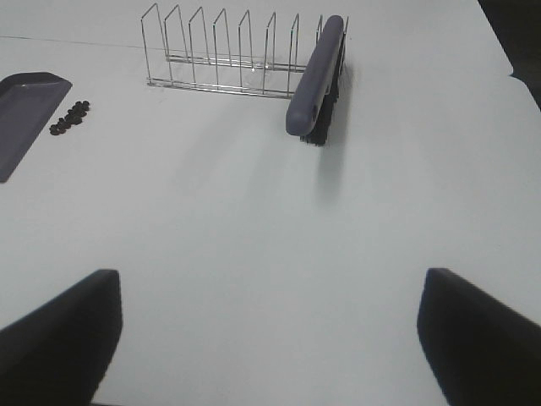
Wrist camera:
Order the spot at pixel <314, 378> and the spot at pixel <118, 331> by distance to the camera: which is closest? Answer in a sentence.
It looks like the spot at pixel <118, 331> is nearer.

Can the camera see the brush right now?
Yes

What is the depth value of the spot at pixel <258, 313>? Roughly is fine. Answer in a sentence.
I'd estimate 39 centimetres.

